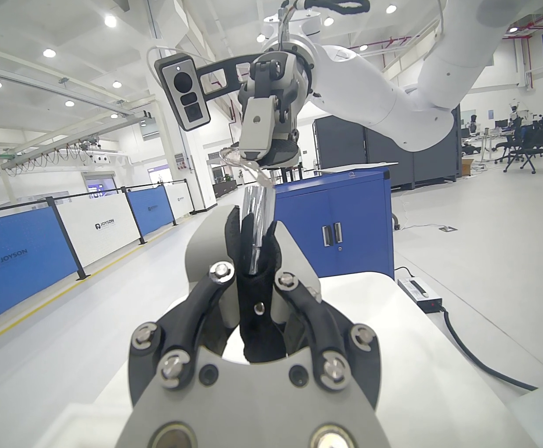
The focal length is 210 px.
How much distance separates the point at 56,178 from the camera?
4437mm

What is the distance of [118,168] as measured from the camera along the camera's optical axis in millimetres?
5598

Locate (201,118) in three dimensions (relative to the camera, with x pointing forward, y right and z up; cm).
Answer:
(23.1, -7.8, 11.9)

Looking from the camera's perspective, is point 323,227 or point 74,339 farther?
point 74,339

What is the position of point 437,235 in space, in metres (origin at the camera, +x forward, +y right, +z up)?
(2.079, 1.607, -0.112)

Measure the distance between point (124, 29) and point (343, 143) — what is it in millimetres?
4577

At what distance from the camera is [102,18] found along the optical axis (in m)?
3.07

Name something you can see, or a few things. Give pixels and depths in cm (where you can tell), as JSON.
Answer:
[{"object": "power adapter", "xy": [418, 290], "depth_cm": 126.6}, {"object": "chrome cylinder", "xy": [258, 211], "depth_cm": 12.0}, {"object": "key", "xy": [257, 171]}]

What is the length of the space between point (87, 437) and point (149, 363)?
1.170 ft

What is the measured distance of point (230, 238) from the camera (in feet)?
0.36

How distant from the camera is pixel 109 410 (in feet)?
0.85

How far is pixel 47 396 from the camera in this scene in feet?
3.06

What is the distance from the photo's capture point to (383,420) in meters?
0.24

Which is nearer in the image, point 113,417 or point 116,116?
point 113,417

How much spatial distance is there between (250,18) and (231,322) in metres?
6.53

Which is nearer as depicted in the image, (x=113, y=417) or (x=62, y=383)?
(x=113, y=417)

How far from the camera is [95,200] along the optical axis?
3163 millimetres

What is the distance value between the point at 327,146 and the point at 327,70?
4.02 m
